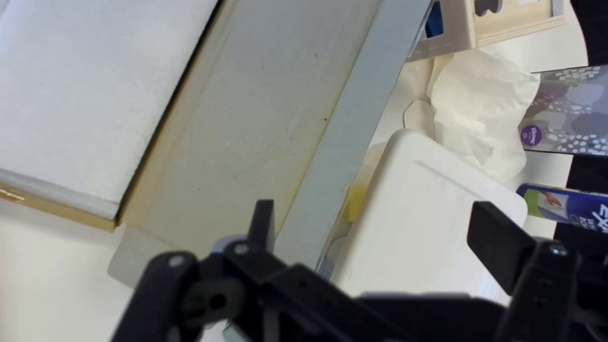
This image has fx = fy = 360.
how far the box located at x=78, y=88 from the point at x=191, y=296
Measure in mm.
230 millimetres or so.

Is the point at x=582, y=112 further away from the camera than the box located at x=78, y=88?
yes

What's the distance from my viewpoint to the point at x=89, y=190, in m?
0.275 metres or so.

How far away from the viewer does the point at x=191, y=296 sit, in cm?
I'd estimate 10.4 centimetres.

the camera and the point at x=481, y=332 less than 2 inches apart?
no

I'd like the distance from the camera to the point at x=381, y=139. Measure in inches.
Estimated at 17.9 inches.

